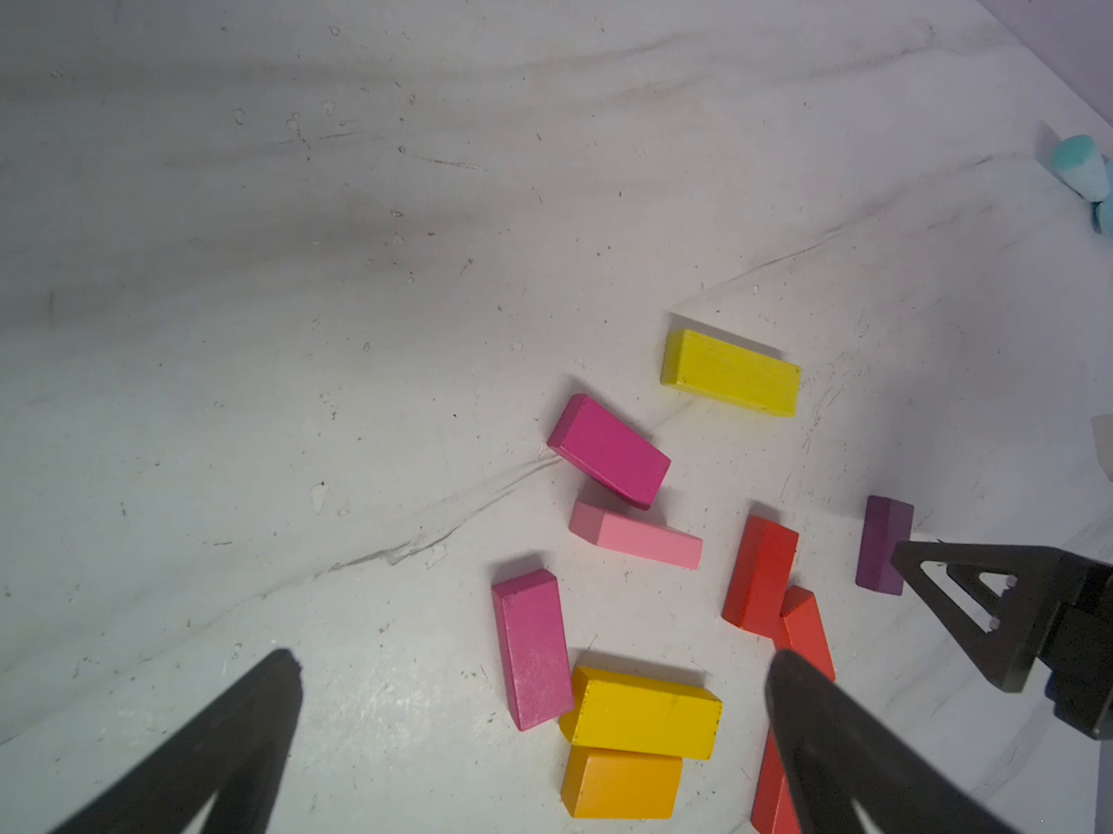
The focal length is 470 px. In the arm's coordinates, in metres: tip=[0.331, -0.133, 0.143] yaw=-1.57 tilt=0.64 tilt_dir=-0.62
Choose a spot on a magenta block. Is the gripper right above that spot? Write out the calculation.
Magenta block: pixel (529, 615)
Spot straight below the gripper: (428, 542)
Gap right in the image ≈ 0.043 m
Gap up in the image ≈ -0.032 m
Image right, in the arm's axes = (cos(yaw), sin(yaw)) = (cos(-1.57), sin(-1.57)) = (0.001, -1.000)
Image up, in the arm's axes = (-sin(yaw), cos(yaw)) = (1.000, 0.001)
Move = gap right × image right + gap up × image up = 0.043 × (0.001, -1.000) + (-0.032) × (1.000, 0.001) = (-0.032, -0.043) m
New position = tip + move = (0.331, -0.133) + (-0.032, -0.043) = (0.299, -0.176) m
Distance to move = √((-0.032)² + (-0.043)²) = 0.054 m
Lined up (within 0.02 m)? 0.054 ≥ 0.02, so no
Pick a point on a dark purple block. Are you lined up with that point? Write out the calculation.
Dark purple block: pixel (890, 513)
Spot straight below the gripper: (428, 542)
Gap right in the image ≈ 0.306 m
Gap up in the image ≈ -0.007 m (measured in the arm's xy plane; from this camera angle, the point appears above the landing spot)
Image right, in the arm's axes = (cos(yaw), sin(yaw)) = (cos(-1.57), sin(-1.57)) = (0.001, -1.000)
Image up, in the arm's axes = (-sin(yaw), cos(yaw)) = (1.000, 0.001)
Move = gap right × image right + gap up × image up = 0.306 × (0.001, -1.000) + (-0.007) × (1.000, 0.001) = (-0.007, -0.306) m
New position = tip + move = (0.331, -0.133) + (-0.007, -0.306) = (0.324, -0.439) m
Distance to move = √((-0.007)² + (-0.306)²) = 0.306 m
Lined up (within 0.02 m)? 0.306 ≥ 0.02, so no
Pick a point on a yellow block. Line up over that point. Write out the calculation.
Yellow block: pixel (714, 369)
Spot straight below the gripper: (428, 542)
Gap right in the image ≈ 0.150 m
Gap up in the image ≈ 0.077 m
Image right, in the arm's axes = (cos(yaw), sin(yaw)) = (cos(-1.57), sin(-1.57)) = (0.001, -1.000)
Image up, in the arm's axes = (-sin(yaw), cos(yaw)) = (1.000, 0.001)
Move = gap right × image right + gap up × image up = 0.150 × (0.001, -1.000) + 0.077 × (1.000, 0.001) = (0.077, -0.150) m
New position = tip + move = (0.331, -0.133) + (0.077, -0.150) = (0.408, -0.283) m
Distance to move = √(0.077² + (-0.150)²) = 0.169 m
Lined up before moving (within 0.02 m)? 0.169 ≥ 0.02, so no
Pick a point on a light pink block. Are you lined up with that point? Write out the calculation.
Light pink block: pixel (612, 531)
Spot straight below the gripper: (428, 542)
Gap right in the image ≈ 0.077 m
Gap up in the image ≈ 0.003 m
Image right, in the arm's axes = (cos(yaw), sin(yaw)) = (cos(-1.57), sin(-1.57)) = (0.001, -1.000)
Image up, in the arm's axes = (-sin(yaw), cos(yaw)) = (1.000, 0.001)
Move = gap right × image right + gap up × image up = 0.077 × (0.001, -1.000) + 0.003 × (1.000, 0.001) = (0.003, -0.077) m
New position = tip + move = (0.331, -0.133) + (0.003, -0.077) = (0.334, -0.210) m
Distance to move = √(0.003² + (-0.077)²) = 0.077 m
Lined up (within 0.02 m)? 0.077 ≥ 0.02, so no
